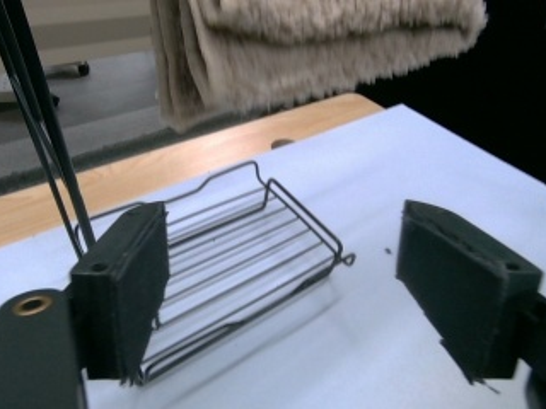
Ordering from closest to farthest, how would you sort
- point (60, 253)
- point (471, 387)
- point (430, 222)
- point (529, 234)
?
point (430, 222) → point (471, 387) → point (60, 253) → point (529, 234)

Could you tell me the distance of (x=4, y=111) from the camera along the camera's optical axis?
1.489 meters

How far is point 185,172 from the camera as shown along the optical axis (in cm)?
47.2

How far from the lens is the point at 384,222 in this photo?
1.431 feet

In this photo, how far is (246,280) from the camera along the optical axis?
13.62 inches

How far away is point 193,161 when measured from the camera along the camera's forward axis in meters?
0.493

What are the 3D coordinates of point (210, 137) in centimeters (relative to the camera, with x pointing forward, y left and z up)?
(54.3, 9.3, 9.9)

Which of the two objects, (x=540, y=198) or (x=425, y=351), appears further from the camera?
(x=540, y=198)

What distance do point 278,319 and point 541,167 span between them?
1.112m

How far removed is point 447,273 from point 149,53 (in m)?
2.351

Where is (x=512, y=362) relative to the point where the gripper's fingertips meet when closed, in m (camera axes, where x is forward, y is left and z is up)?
(-0.040, -0.045, -0.023)

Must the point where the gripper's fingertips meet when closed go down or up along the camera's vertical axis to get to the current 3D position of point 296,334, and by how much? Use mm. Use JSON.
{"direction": "down", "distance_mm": 103}

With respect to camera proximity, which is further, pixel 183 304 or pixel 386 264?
pixel 386 264

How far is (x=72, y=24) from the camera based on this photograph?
3.835 feet

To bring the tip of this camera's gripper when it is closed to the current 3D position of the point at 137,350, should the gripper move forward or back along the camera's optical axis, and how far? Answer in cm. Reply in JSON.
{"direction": "back", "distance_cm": 4.0}

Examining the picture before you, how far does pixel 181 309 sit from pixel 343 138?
1.178 ft

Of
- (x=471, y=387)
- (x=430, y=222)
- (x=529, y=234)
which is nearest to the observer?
(x=430, y=222)

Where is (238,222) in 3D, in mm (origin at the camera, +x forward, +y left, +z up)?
(399, 39, -19)

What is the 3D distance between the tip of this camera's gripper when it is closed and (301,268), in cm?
26.1

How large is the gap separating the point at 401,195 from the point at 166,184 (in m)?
0.295

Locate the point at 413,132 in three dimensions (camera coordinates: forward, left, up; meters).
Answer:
(0.607, -0.222, 0.115)

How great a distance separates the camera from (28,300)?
62 millimetres

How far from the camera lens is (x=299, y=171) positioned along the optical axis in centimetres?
48.4

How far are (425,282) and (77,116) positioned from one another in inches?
68.92

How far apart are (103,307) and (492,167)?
23.97 inches

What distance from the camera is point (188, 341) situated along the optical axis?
294 mm
